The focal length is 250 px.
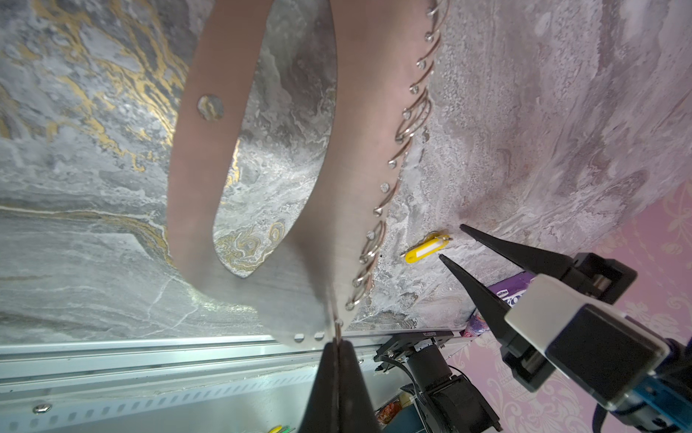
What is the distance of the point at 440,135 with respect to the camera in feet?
0.549

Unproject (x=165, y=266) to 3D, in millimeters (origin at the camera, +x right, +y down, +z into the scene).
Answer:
(-112, 29, 152)

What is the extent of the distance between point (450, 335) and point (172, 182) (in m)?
0.560

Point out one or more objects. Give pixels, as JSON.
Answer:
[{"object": "keyring", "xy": [426, 249]}]

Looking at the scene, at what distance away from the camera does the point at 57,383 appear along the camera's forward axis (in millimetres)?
182

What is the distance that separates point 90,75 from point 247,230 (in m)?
0.095

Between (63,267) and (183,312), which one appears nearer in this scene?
(63,267)

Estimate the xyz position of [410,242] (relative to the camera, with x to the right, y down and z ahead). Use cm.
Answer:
(6.1, 2.3, 24.3)

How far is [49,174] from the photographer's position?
99 millimetres

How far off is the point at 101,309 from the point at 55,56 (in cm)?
14.0

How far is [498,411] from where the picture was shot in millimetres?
640

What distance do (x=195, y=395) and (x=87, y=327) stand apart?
0.547 feet

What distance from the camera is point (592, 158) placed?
0.272 m

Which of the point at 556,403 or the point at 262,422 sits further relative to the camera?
the point at 556,403

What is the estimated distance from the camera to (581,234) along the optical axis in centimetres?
43.8

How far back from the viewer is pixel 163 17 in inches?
3.27

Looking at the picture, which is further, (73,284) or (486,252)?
(486,252)

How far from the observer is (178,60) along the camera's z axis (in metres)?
0.092
